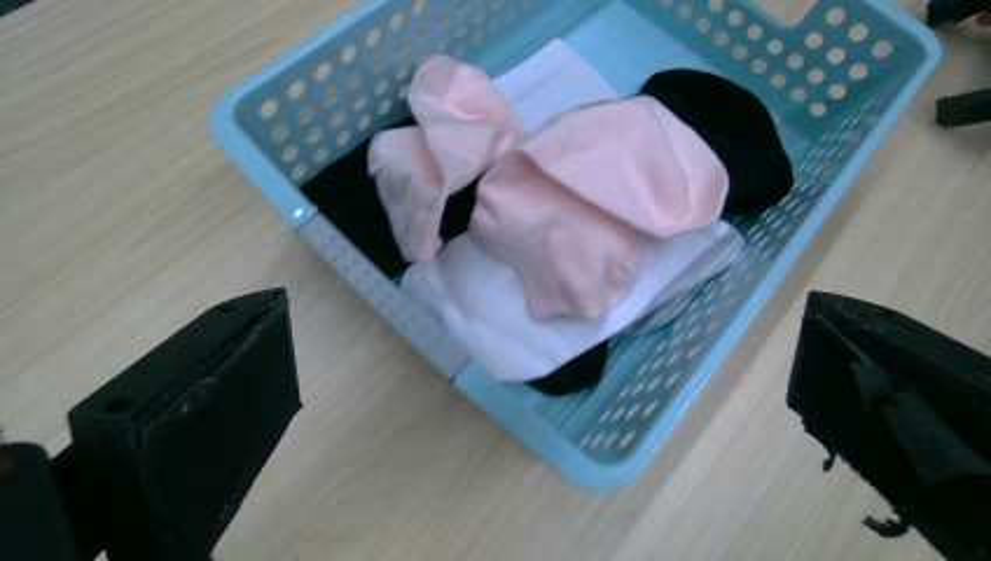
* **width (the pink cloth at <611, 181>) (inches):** 3
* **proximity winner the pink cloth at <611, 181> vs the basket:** pink cloth
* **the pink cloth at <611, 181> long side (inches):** 4
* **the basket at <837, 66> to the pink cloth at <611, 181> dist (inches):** 7
